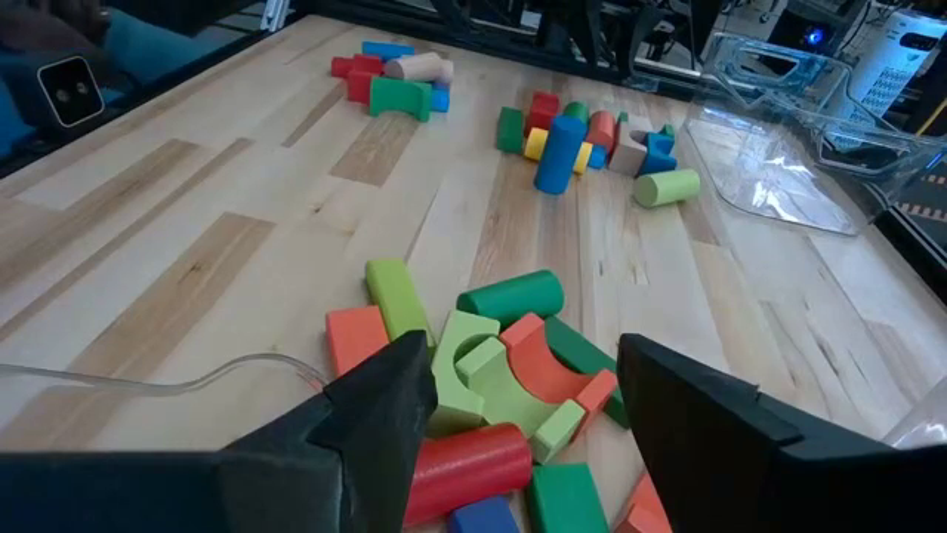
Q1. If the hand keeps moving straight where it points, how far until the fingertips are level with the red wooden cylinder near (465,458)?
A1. 6.4 centimeters

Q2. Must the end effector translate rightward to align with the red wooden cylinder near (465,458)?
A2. no

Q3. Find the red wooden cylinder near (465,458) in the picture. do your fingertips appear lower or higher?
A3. higher

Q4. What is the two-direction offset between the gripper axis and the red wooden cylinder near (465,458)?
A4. left 1.9 centimeters and down 9.0 centimeters

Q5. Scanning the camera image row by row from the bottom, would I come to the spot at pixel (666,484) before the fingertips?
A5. yes

